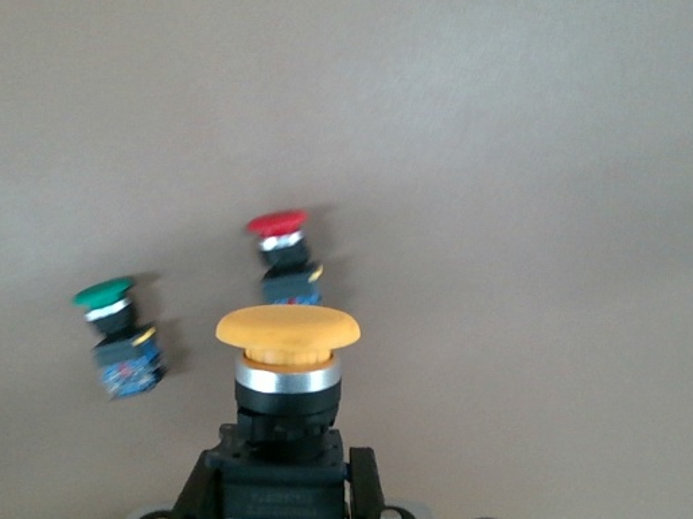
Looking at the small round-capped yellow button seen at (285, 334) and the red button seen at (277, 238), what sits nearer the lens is the small round-capped yellow button.
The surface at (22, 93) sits 34 cm from the camera.
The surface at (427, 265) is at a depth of 35 cm.
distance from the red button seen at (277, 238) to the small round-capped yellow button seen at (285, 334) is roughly 20 cm
